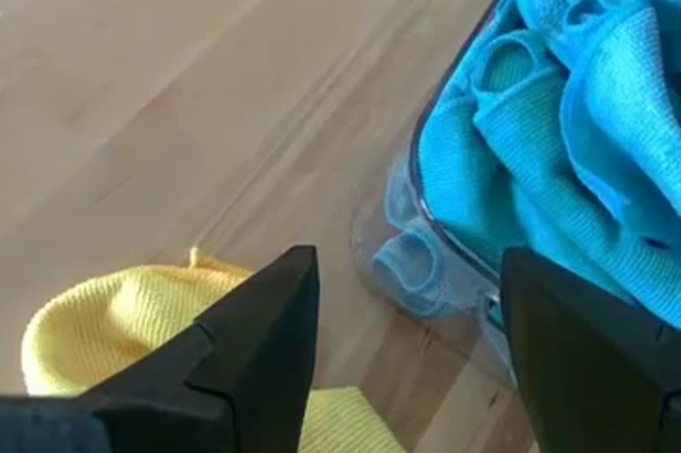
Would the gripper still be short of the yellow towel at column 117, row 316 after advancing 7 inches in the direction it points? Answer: no
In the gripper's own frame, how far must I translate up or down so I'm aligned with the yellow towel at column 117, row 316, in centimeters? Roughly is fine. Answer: 7 centimeters down
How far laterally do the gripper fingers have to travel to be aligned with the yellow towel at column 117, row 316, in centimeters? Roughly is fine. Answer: 10 centimeters to the left
